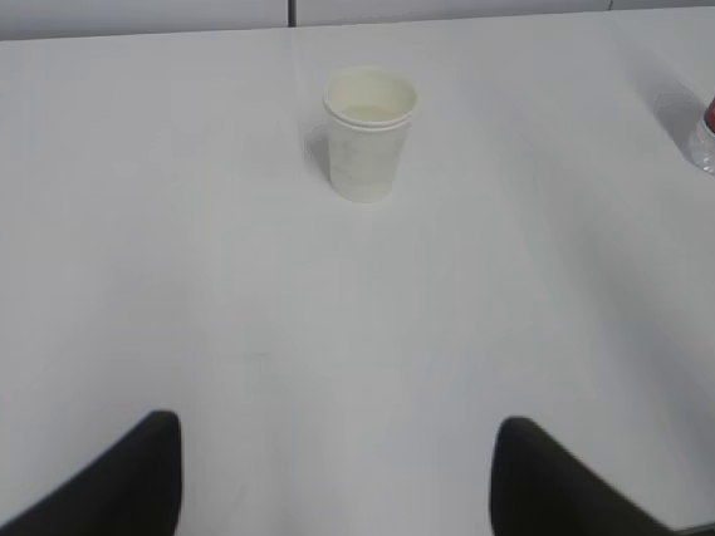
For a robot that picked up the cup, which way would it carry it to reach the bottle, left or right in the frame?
Right.
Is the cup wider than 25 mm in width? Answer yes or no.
Yes.
